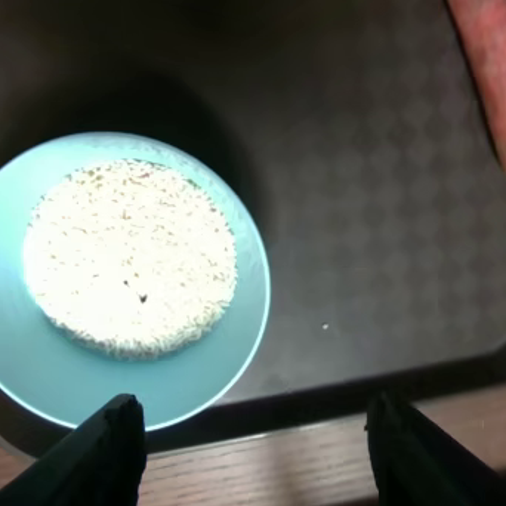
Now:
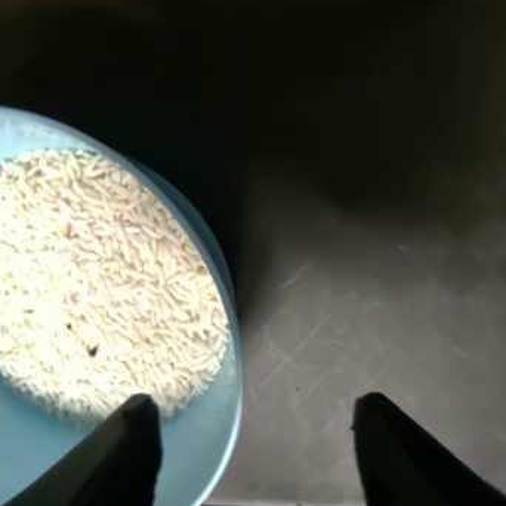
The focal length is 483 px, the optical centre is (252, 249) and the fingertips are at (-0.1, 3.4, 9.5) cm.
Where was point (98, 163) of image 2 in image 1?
[143, 166]
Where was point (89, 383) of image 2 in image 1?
[141, 324]
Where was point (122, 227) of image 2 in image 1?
[162, 208]
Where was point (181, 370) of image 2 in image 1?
[206, 303]
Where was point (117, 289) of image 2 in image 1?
[160, 251]
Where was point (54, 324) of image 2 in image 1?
[114, 282]
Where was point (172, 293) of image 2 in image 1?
[198, 249]
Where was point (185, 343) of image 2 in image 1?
[209, 283]
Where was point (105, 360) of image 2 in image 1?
[152, 304]
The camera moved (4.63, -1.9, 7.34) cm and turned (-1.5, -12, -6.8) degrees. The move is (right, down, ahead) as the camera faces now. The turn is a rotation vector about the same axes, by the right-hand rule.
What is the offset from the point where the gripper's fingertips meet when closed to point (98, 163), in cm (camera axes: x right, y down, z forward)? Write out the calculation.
Match in image 1: (143, 166)
Lens distortion: small
Corrected for the turn = (143, 166) rotated by (1.5, 12, 6.8) degrees = (257, 149)
Disparity in x = 257 - 98 = 159 px
Pixels from centre = 257 - 252 = 5 px
Depth = (focal length * move right - pixels from centre * move ahead) / disparity = (483 * 4.63 - 5 * 7.34) / 159 = (2236.29 - 36.7) / 159 = 2199.59 / 159 = 13.8 cm
Right of the camera = (x - centre x) * depth / focal length = (98 - 252) * 13.8 / 483 = -4.4 cm
Down from the camera = (y - centre y) * depth / focal length = (163 - 249) * 13.8 / 483 = -2.5 cm
From the fingertips = (right, down, depth) - fingertips = (-4.4, -2.5, 13.8) - (-0.1, 3.4, 9.5) = (-4.3, -5.9, 4.3) cm
Would the fingertips close on that exact spot? no
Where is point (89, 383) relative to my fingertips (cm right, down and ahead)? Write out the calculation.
Match in image 1: (141, 324)
Lens distortion: small
Corrected for the turn = (141, 324) rotated by (1.5, 12, 6.8) degrees = (237, 302)
Disparity in x = 237 - 89 = 148 px
Pixels from centre = 237 - 252 = -15 px
Depth = (focal length * move right - pixels from centre * move ahead) / disparity = (483 * 4.63 - (-15) * 7.34) / 148 = (2236.29 - (-110.1)) / 148 = 2346.39 / 148 = 15.9 cm
Right of the camera = (x - centre x) * depth / focal length = (89 - 252) * 15.9 / 483 = -5.4 cm
Down from the camera = (y - centre y) * depth / focal length = (383 - 249) * 15.9 / 483 = 4.4 cm
From the fingertips = (right, down, depth) - fingertips = (-5.4, 4.4, 15.9) - (-0.1, 3.4, 9.5) = (-5.3, 1.0, 6.4) cm
Would the fingertips close on that exact spot? no
